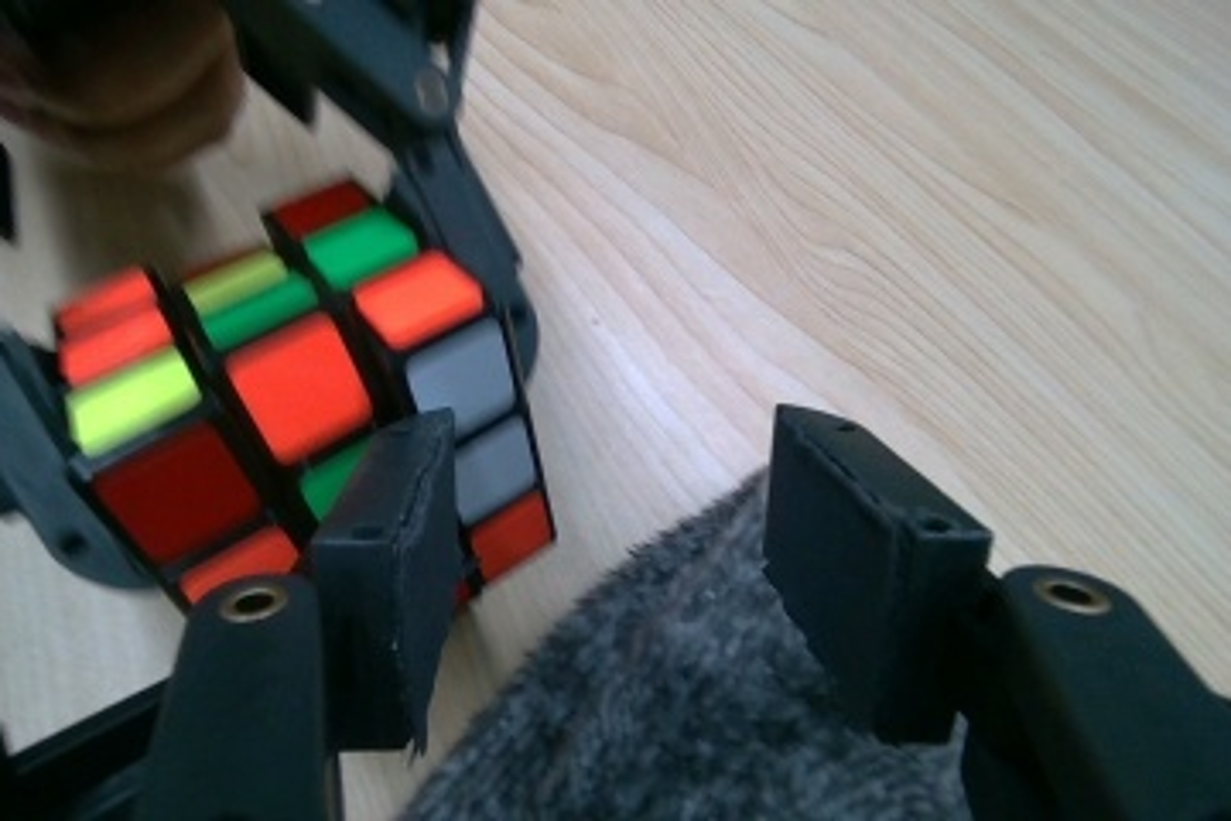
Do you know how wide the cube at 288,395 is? That'd be about 1.5 cm.
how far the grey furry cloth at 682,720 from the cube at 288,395 It comes to 8.1 cm.
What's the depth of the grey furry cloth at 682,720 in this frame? It's about 12.2 cm away.
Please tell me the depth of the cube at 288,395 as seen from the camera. The depth is 10.0 cm.
